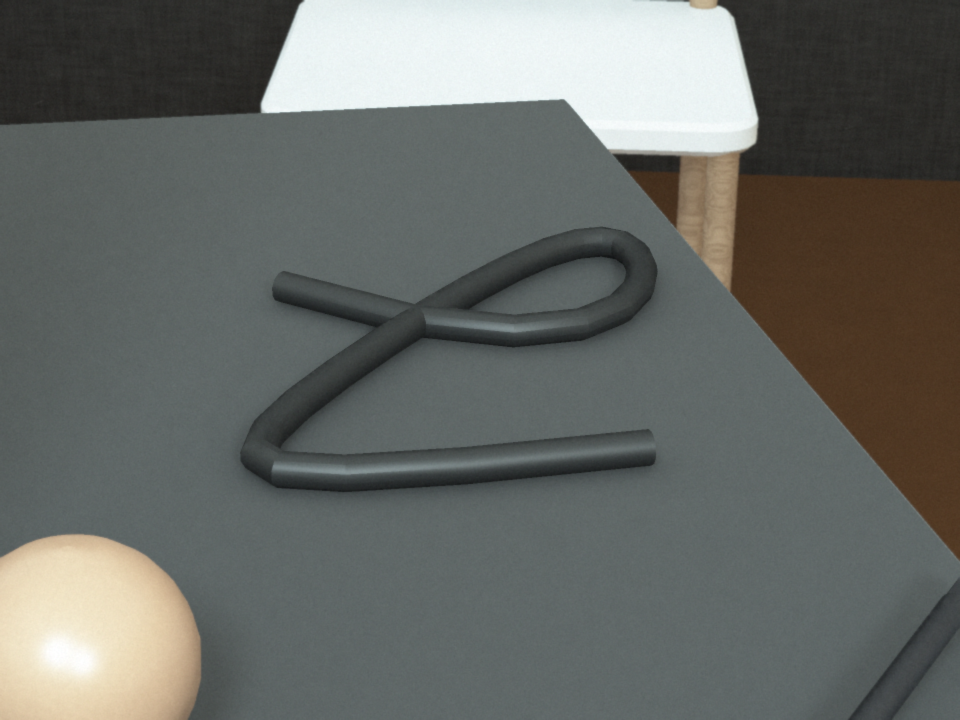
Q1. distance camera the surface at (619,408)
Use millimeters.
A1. 450mm.

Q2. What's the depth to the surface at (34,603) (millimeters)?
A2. 313mm.

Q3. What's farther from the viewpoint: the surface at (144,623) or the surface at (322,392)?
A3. The surface at (322,392).

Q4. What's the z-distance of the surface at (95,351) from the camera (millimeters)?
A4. 470mm.

